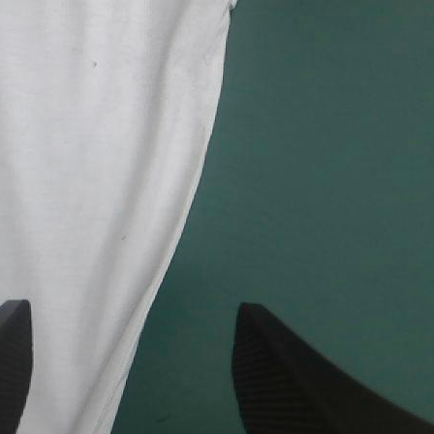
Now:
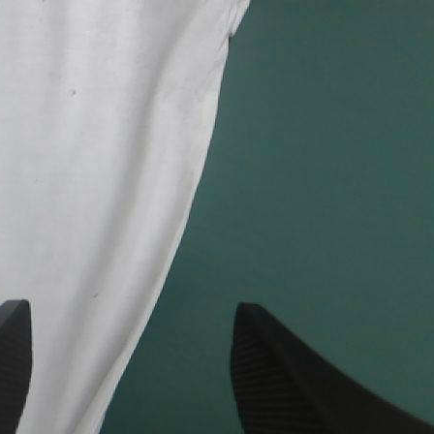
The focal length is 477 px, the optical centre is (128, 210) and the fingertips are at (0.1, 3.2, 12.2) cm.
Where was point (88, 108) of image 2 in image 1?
[108, 77]
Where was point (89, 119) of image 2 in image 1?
[109, 86]
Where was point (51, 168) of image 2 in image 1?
[78, 130]
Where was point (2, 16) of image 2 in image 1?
[30, 2]
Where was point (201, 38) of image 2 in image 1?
[204, 9]
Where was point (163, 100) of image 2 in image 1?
[175, 65]
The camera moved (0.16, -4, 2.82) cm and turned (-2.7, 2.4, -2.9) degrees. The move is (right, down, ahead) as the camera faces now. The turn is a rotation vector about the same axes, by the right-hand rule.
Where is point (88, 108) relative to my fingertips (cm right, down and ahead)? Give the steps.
Match in image 1: (108, 77)
Lens distortion: small
Corrected for the turn = (108, 77) rotated by (2.7, -2.4, 2.9) degrees = (95, 51)
Parallax in y = 51 − 108 = -57 px
Pixels from centre = 51 − 210 = -159 px
Depth = (focal length × move down − pixels from centre × move ahead) ÷ parallax = (477 × (-4) − (-159) × 2.82) ÷ (-57) = (-1908 − (-448.38)) ÷ (-57) = -1459.62 ÷ (-57) = 25.6 cm
Right of the camera = (x − centre x) × depth ÷ focal length = (88 − 128) × 25.6 ÷ 477 = -2.1 cm
Down from the camera = (y − centre y) × depth ÷ focal length = (108 − 210) × 25.6 ÷ 477 = -5.5 cm
Offset = (right, down, depth) − fingertips = (-2.1, -5.5, 25.6) − (0.1, 3.2, 12.2) = (-2.2, -8.7, 13.4) cm
Would the fingertips close on that exact spot? no
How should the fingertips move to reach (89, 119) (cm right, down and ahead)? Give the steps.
Match in image 1: (109, 86)
Lens distortion: small
Corrected for the turn = (109, 86) rotated by (2.7, -2.4, 2.9) degrees = (96, 60)
Parallax in y = 60 − 119 = -59 px
Pixels from centre = 60 − 210 = -150 px
Depth = (focal length × move down − pixels from centre × move ahead) ÷ parallax = (477 × (-4) − (-150) × 2.82) ÷ (-59) = (-1908 − (-423)) ÷ (-59) = -1485 ÷ (-59) = 25.2 cm
Right of the camera = (x − centre x) × depth ÷ focal length = (89 − 128) × 25.2 ÷ 477 = -2.1 cm
Down from the camera = (y − centre y) × depth ÷ focal length = (119 − 210) × 25.2 ÷ 477 = -4.8 cm
Offset = (right, down, depth) − fingertips = (-2.1, -4.8, 25.2) − (0.1, 3.2, 12.2) = (-2.2, -8.0, 13.0) cm
Would the fingertips close on that exact spot? no
